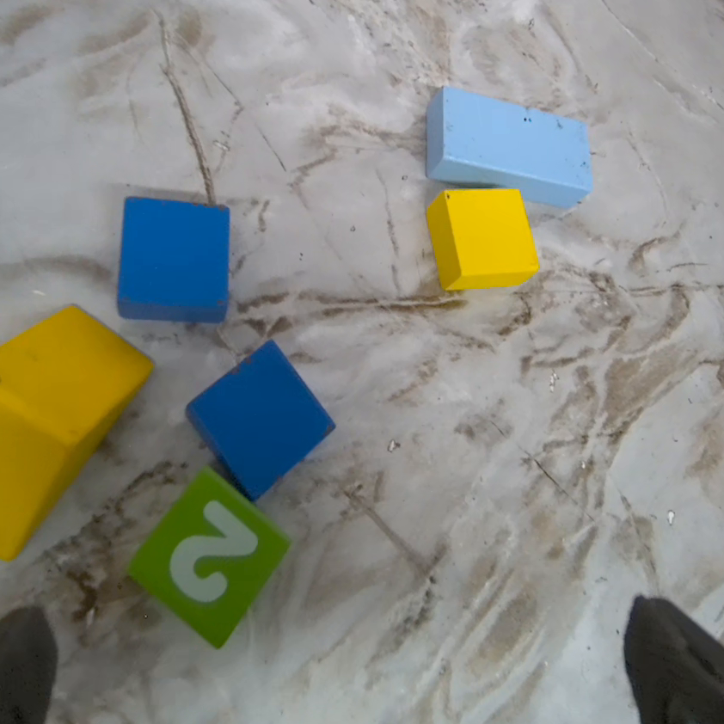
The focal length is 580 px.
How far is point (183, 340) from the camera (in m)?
0.174
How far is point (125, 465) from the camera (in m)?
0.160
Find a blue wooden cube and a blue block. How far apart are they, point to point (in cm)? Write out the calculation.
Blue wooden cube: at (174, 251), depth ≈ 16.5 cm
Blue block: at (500, 144), depth ≈ 21.1 cm
Offset in the image plane ≈ 11.3 cm
Depth offset = 21.1 - 16.5 = 4.6 cm
Distance = √(offset in the image plane² + depth offset²) = √(11.3² + 4.6²) = 12.2 cm
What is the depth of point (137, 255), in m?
0.162
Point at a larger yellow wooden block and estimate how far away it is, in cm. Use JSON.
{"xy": [41, 395], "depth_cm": 13.5}
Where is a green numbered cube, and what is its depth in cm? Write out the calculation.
Location: (208, 559)
Edges: (163, 518), (258, 594)
Apparent span = √((258 - 163)² + (594 - 518)²) = 122 px
Physical span ≈ 3.0 cm
Distance = focal length · physical span / apparent span = 580 · 3.0 / 122 = 14.3 cm
